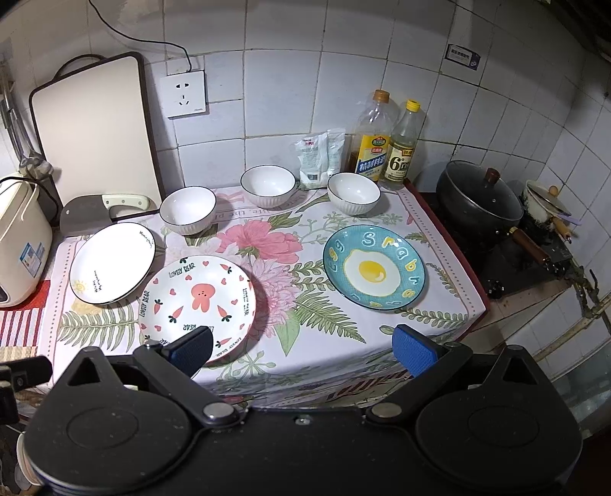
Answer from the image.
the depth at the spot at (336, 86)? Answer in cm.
51.6

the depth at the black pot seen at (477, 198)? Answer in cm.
60.4

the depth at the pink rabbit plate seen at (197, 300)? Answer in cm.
45.8

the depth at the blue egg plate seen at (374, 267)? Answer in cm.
53.5

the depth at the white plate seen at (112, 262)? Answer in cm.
48.9

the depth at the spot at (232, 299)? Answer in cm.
46.4

